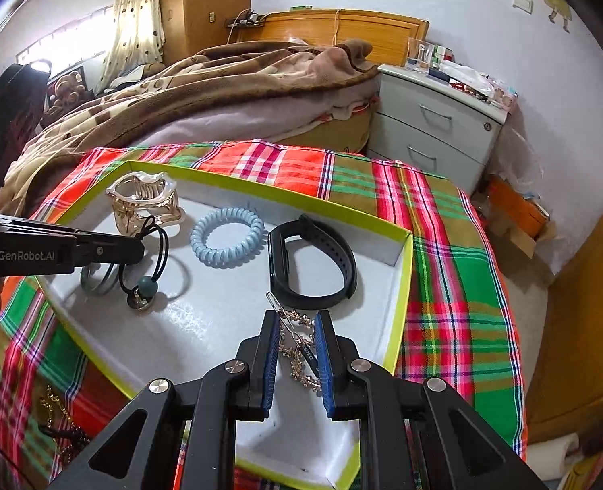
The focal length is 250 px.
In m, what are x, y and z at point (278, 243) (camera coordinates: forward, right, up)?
(0.153, -0.014, 0.001)

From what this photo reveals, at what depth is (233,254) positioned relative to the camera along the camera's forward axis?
16.0cm

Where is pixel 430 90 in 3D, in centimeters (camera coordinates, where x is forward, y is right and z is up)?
(52.7, 36.2, 43.5)

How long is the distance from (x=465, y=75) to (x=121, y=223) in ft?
3.191

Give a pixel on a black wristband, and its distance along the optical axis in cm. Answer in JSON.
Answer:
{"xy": [310, 268], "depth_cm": 16.4}

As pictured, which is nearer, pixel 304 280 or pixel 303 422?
pixel 303 422

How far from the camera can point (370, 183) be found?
230 mm

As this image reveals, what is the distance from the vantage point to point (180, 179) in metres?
0.197

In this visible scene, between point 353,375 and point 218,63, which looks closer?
point 353,375

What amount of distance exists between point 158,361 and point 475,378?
0.631ft

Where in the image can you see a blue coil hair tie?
(226,235)

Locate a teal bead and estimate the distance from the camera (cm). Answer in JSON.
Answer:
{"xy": [148, 286], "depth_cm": 13.1}

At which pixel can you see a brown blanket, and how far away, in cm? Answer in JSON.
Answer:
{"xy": [199, 87], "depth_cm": 46.3}

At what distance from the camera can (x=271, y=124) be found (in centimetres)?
53.3

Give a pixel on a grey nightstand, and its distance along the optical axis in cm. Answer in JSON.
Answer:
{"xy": [433, 122], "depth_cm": 58.0}

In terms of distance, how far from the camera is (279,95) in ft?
1.625

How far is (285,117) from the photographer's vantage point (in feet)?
1.791

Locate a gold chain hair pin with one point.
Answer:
[297,349]

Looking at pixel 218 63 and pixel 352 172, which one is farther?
pixel 218 63

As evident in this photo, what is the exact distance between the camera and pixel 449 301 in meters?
0.147

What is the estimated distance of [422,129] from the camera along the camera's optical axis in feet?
2.028

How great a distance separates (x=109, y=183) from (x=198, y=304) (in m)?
0.177

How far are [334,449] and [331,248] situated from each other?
0.122 m
